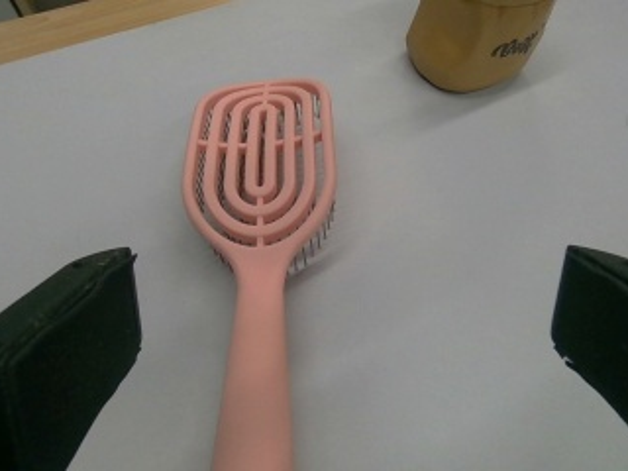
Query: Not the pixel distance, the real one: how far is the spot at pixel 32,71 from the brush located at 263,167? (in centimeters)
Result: About 20.5 centimeters
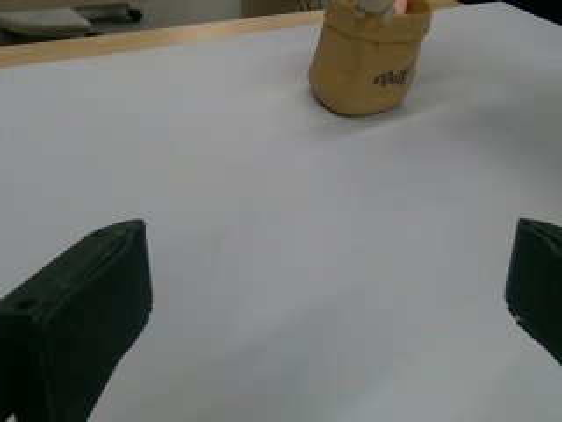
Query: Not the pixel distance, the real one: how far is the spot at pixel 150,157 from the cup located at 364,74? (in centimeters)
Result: About 16.1 centimeters
